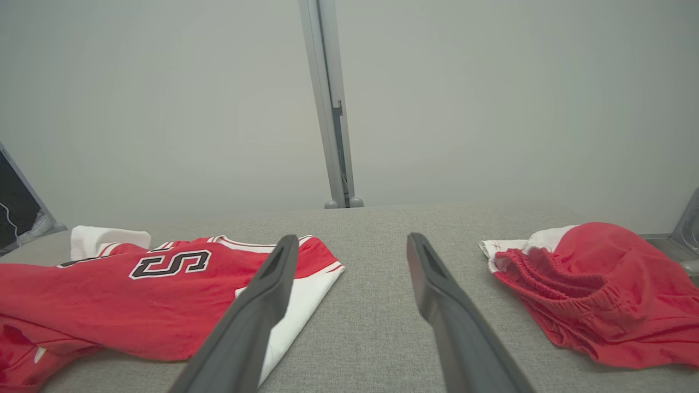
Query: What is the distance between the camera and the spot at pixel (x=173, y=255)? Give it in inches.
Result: The range from the camera to the spot at pixel (x=173, y=255) is 10.6 inches.
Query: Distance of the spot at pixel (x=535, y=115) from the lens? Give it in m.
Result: The z-distance from the camera to the spot at pixel (x=535, y=115) is 0.636 metres.
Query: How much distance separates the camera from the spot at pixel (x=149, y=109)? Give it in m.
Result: The spot at pixel (x=149, y=109) sits 0.691 metres from the camera.
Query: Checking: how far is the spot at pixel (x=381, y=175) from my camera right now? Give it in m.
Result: The camera is separated from the spot at pixel (x=381, y=175) by 0.742 metres.
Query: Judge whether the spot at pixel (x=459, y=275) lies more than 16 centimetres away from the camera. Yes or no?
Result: yes
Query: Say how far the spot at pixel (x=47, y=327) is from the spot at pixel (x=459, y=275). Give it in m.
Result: A string stretched from the spot at pixel (x=47, y=327) to the spot at pixel (x=459, y=275) would measure 0.387 metres.
